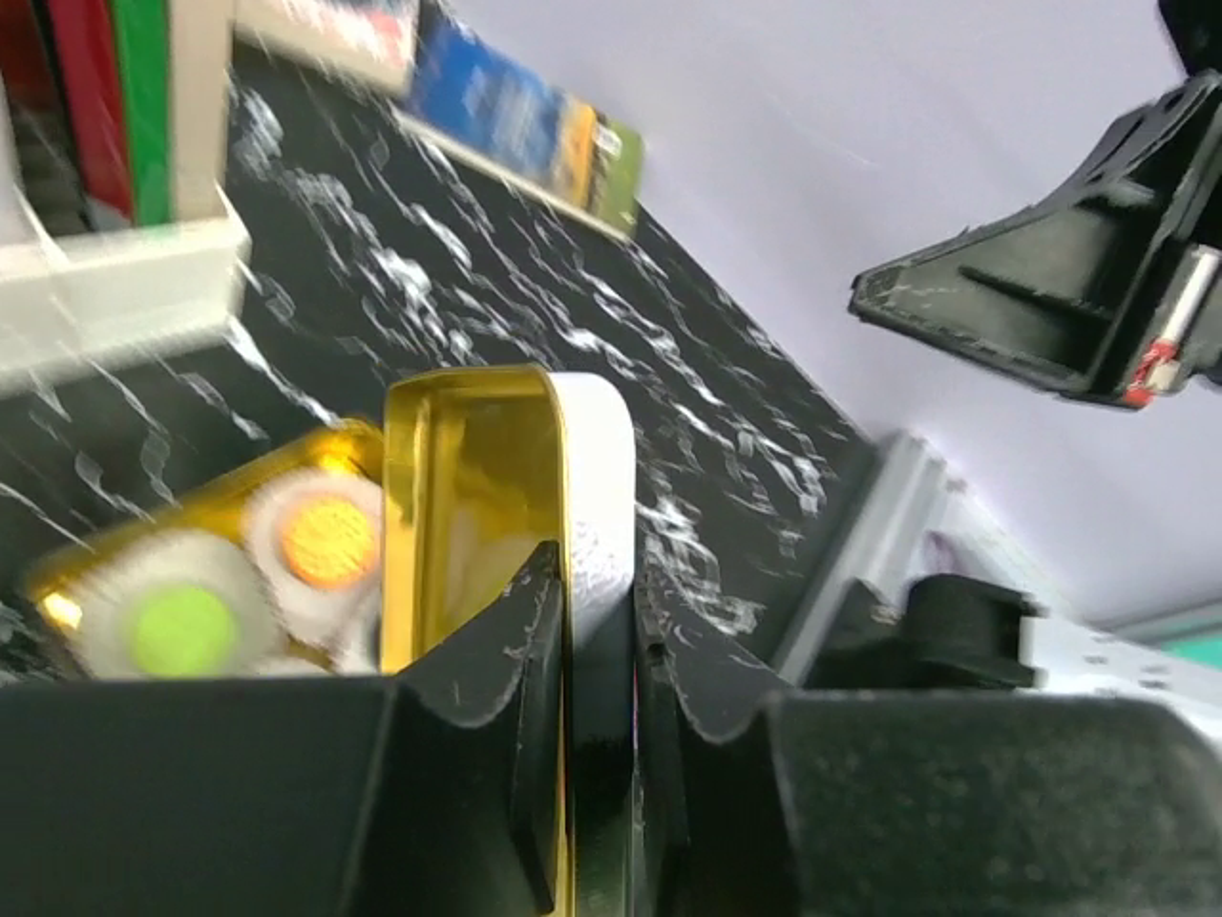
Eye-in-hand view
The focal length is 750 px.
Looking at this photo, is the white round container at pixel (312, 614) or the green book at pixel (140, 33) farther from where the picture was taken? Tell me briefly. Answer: the white round container
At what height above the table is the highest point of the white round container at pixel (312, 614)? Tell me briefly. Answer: Its top is 0.8 in up.
